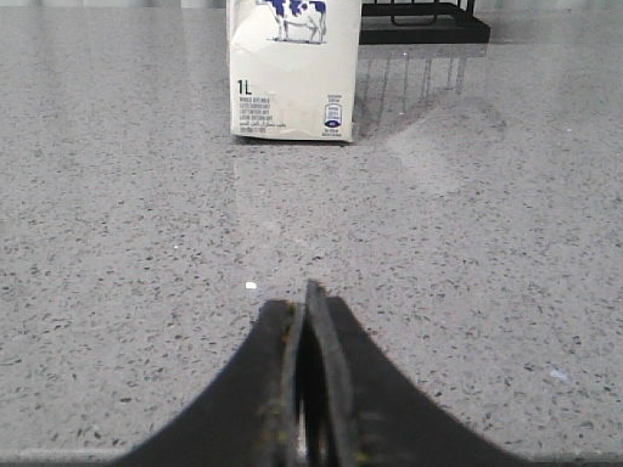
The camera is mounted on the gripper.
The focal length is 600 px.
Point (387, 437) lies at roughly 2.8 in from the camera.
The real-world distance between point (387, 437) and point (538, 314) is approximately 6.9 in.
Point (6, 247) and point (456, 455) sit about 9.7 in from each other.
